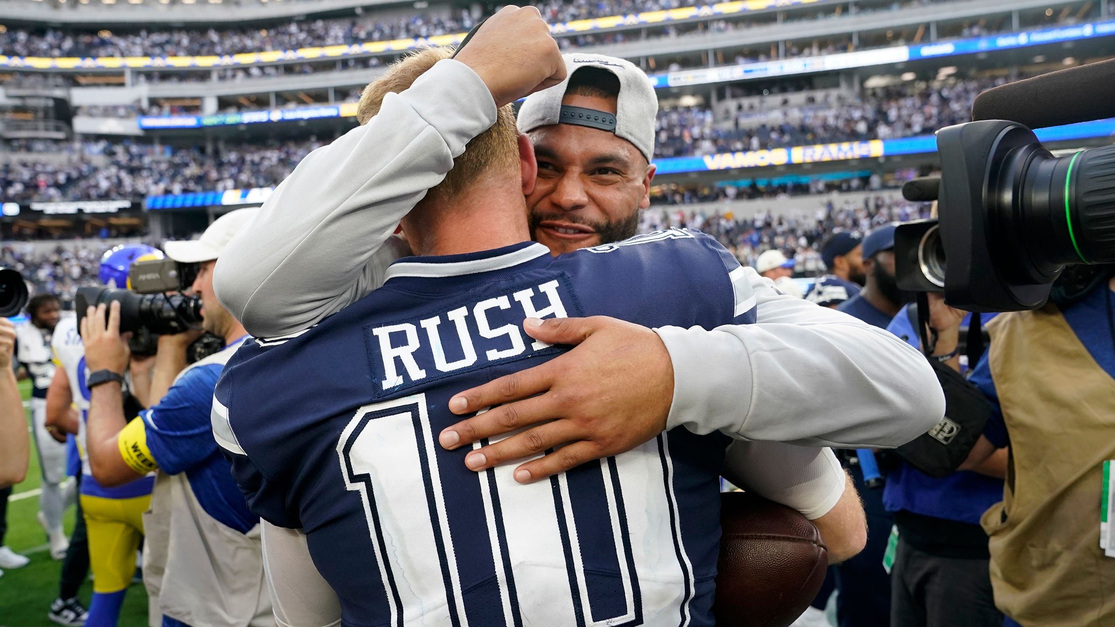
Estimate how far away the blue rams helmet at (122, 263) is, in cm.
414.8
